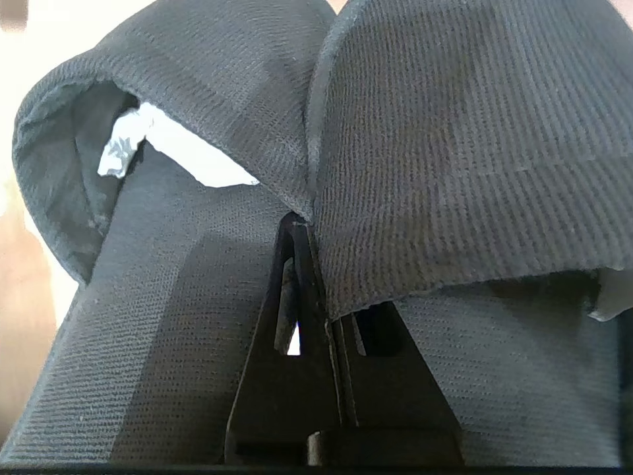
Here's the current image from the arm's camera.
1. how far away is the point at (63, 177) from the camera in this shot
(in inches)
4.9
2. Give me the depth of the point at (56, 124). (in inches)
4.5
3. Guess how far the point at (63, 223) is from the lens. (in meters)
0.128
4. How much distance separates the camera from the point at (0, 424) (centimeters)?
43.4
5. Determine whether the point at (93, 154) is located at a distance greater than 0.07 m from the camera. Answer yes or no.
Yes
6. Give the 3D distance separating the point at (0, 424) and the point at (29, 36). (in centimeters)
40.5
